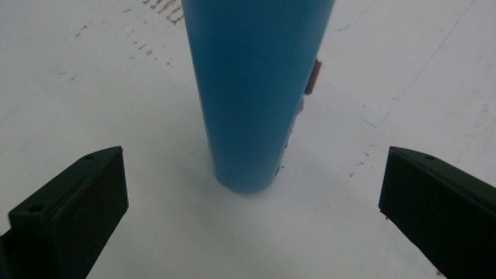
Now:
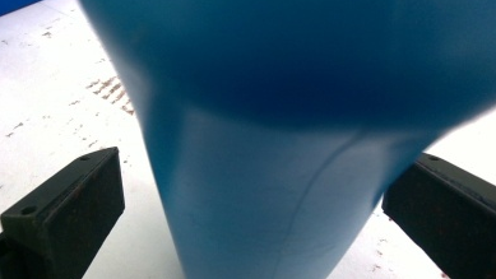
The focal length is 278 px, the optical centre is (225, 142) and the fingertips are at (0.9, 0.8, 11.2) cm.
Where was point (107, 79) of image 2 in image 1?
out of view
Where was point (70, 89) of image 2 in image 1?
out of view
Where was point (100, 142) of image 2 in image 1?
[148, 46]
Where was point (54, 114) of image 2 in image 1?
[110, 19]
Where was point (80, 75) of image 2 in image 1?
out of view
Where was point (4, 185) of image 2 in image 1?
[77, 74]
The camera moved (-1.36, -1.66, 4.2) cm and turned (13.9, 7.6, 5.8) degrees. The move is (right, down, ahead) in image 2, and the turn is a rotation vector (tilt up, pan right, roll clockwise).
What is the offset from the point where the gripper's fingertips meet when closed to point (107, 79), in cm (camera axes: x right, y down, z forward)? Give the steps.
Same point in image 1: out of view, so can't triangulate
Depth ~ 26.0 cm
Right of the camera = (x - centre x) * depth / focal length = (107 - 225) * 26.0 / 278 = -11.0 cm
Down from the camera = (y - centre y) * depth / focal length = (79 - 142) * 26.0 / 278 = -5.9 cm
From the fingertips = (right, down, depth) - fingertips = (-11.0, -5.9, 26.0) - (0.9, 0.8, 11.2) = (-11.9, -6.7, 14.8) cm
Would the fingertips close on that exact spot? no
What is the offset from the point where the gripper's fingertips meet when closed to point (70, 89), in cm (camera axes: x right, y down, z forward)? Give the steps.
Same point in image 1: out of view, so can't triangulate
Depth ~ 25.0 cm
Right of the camera ~ -14.1 cm
Down from the camera ~ -4.8 cm
From the fingertips = (right, down, depth) - fingertips = (-14.1, -4.8, 25.0) - (0.9, 0.8, 11.2) = (-15.0, -5.6, 13.8) cm
Would the fingertips close on that exact spot? no
